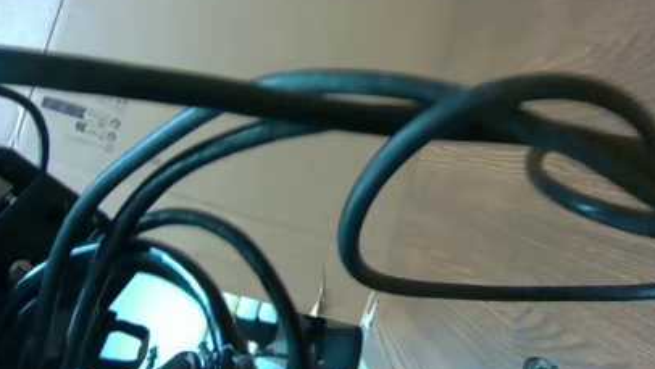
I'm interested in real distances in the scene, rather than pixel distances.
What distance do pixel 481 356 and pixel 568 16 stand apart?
41.0 centimetres

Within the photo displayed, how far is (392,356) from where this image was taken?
84.4cm

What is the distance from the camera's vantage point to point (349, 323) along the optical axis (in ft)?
3.344

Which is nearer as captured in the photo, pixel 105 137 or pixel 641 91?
pixel 641 91

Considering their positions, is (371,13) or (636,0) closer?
(636,0)

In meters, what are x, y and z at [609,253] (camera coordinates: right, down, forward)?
(0.240, 0.059, 0.424)

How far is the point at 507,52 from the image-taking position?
2.406 feet

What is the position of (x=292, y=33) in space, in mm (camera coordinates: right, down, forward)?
(-61, -280, 979)

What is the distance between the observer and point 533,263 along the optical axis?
530 millimetres

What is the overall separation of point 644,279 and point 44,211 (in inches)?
15.56

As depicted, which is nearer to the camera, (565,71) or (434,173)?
(565,71)

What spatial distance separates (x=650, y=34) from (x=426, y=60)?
0.583 m

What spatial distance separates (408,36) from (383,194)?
309 mm

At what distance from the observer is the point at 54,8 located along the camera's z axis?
935 millimetres

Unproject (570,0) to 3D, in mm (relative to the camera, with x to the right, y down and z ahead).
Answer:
(290, -220, 600)

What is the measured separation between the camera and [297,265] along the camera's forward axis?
1006mm

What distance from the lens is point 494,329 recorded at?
56.9cm

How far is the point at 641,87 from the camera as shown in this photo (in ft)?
1.447

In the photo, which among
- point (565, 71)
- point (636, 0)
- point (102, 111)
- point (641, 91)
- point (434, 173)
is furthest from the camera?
point (102, 111)

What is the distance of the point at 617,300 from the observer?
1.290ft

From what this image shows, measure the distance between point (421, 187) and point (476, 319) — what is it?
0.359 metres

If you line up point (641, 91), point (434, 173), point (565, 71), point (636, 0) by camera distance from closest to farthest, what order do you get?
point (641, 91)
point (636, 0)
point (565, 71)
point (434, 173)

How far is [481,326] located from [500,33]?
0.441 m
